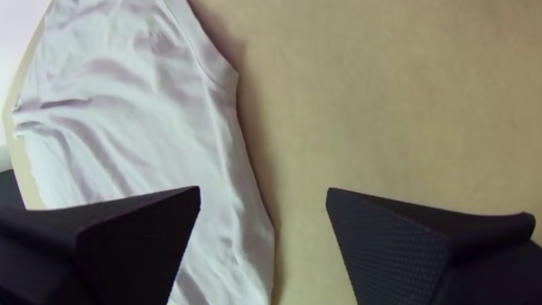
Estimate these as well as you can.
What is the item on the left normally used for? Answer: It looks like a garment, which is normally worn on the body.
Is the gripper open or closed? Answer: It is open.
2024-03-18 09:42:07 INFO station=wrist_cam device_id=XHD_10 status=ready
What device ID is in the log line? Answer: The device ID is XHD_10.
Is the shirt at (130, 94) more than 30 inches from where the picture was taken? Return a boolean. Answer: false
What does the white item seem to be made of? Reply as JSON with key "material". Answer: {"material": "fabric"}
